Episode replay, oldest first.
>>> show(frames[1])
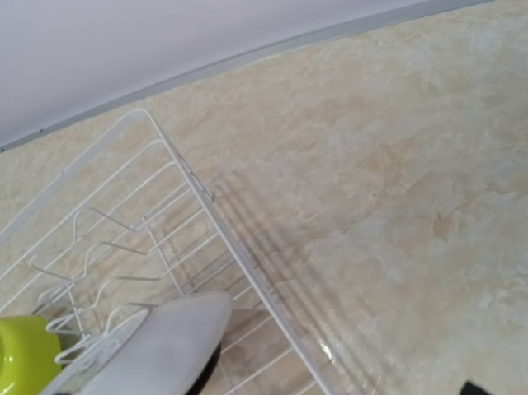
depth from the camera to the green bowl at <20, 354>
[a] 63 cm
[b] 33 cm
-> b
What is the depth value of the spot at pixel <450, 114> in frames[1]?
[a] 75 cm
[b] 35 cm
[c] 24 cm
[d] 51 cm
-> b
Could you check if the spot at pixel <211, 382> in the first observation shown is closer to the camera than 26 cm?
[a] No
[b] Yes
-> a
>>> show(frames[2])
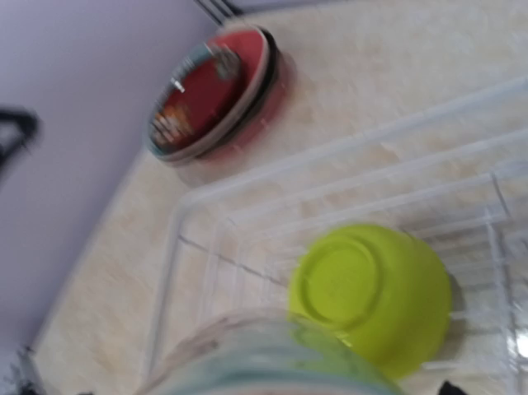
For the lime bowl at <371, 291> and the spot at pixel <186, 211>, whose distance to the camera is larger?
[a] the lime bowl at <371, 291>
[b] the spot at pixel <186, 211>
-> b
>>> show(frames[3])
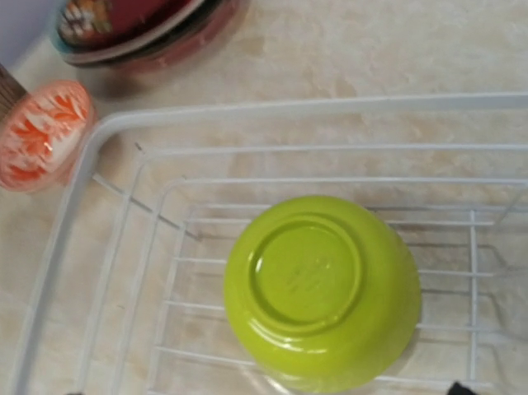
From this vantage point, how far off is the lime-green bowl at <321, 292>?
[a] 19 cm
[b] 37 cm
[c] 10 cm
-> a
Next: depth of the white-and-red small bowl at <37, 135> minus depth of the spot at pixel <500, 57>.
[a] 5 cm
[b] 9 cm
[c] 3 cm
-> b
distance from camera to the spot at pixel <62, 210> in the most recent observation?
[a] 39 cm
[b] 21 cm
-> b
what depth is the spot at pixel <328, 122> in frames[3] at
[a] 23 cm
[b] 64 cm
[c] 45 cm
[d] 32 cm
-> d
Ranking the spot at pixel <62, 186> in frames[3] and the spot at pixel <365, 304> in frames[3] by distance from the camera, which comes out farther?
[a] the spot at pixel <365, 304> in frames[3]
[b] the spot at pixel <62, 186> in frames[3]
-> b
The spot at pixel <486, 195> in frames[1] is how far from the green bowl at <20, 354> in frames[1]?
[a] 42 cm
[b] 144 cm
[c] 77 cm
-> a
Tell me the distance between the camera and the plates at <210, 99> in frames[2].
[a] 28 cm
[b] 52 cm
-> b
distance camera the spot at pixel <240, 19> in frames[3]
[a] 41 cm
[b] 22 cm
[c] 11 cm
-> a
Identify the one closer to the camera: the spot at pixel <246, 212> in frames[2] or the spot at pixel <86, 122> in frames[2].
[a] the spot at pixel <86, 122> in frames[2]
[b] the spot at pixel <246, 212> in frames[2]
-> b
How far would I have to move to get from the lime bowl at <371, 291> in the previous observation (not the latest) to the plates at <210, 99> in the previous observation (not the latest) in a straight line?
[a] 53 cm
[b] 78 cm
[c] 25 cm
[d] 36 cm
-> d
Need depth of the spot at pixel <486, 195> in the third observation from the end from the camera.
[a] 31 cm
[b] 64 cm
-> a
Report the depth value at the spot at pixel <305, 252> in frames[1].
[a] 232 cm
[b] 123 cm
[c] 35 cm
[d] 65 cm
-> c
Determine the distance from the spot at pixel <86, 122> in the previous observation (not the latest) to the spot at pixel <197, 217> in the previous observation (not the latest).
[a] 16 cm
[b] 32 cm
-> b
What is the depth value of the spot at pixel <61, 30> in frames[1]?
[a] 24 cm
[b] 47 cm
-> b
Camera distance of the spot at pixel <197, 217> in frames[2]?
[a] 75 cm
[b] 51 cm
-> b
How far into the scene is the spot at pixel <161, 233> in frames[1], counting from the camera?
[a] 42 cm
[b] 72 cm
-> a
